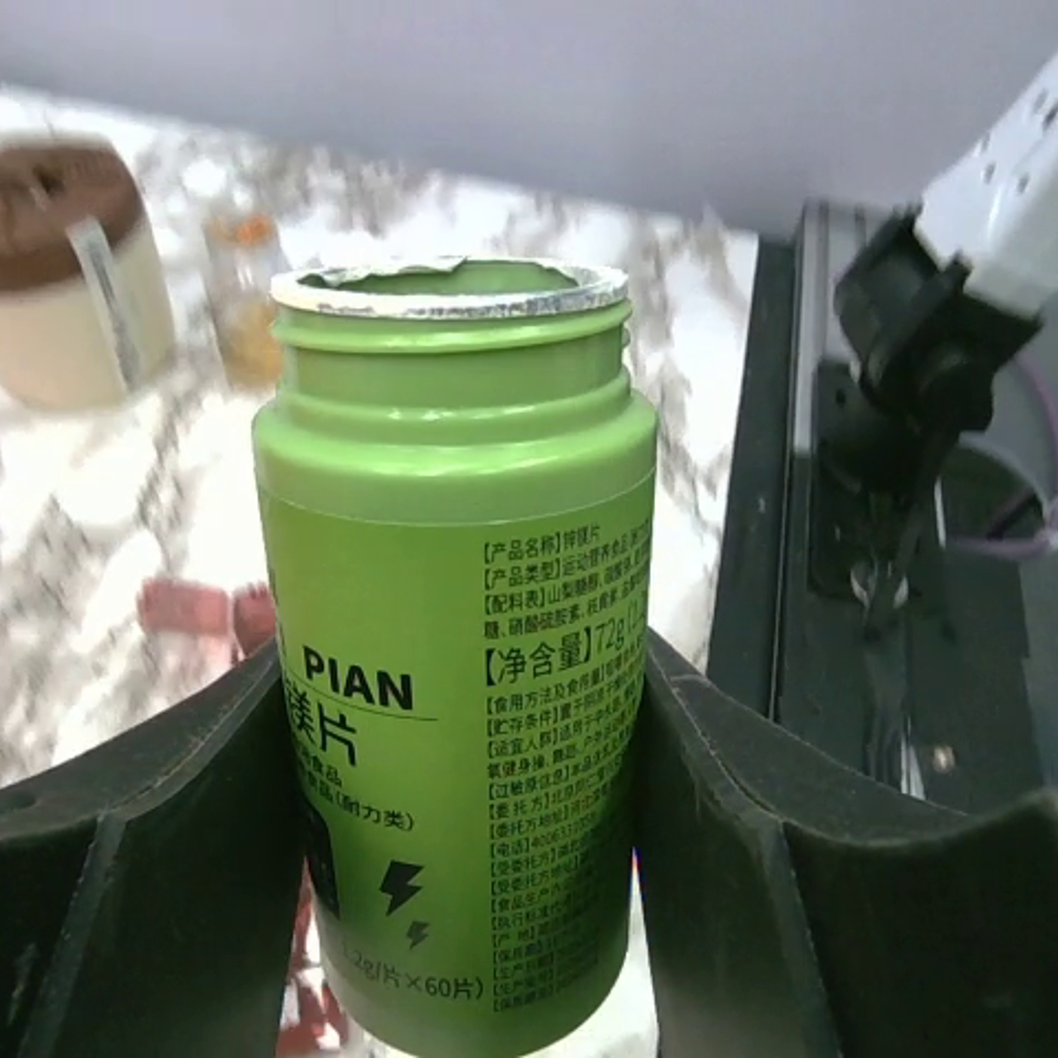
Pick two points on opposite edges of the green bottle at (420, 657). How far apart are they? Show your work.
Real size ~ 4.3 cm
Edges: (283, 657), (642, 657)
Apparent size = 642 - 283 = 359 px
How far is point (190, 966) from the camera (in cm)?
8.5
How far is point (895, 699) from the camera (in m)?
0.418
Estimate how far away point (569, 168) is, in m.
0.723
